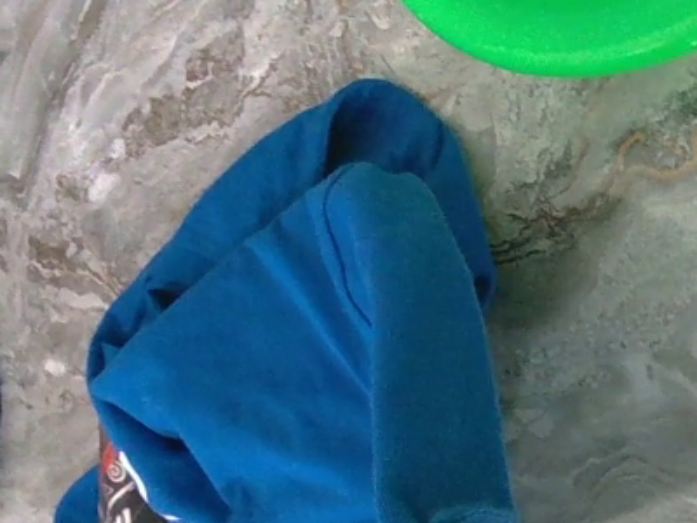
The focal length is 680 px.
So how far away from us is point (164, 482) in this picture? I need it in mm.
308

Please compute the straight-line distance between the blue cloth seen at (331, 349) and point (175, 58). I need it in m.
0.210

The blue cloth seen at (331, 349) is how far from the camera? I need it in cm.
25.7

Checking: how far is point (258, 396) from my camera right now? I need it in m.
0.273

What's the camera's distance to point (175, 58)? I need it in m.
0.386

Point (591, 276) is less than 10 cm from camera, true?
no

